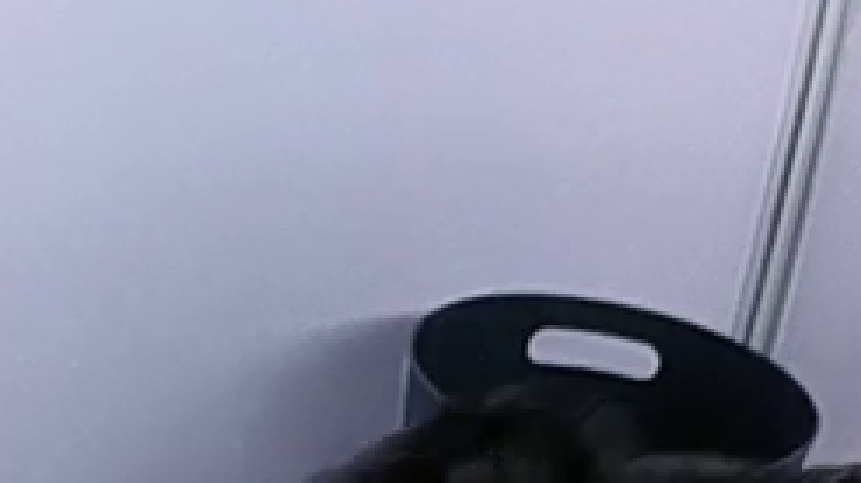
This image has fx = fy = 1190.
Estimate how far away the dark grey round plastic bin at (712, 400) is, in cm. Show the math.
Physical span ≈ 22.2 cm
Opposite edges: (409, 351), (809, 398)
Apparent span = sqrt((809 - 409)^2 + (398 - 351)^2) = 403 px
Depth = focal length * physical span / apparent span = 1190 * 22.2 / 403 = 65.6 cm
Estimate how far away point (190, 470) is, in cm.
73.3
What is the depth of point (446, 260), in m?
0.799
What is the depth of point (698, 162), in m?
0.928
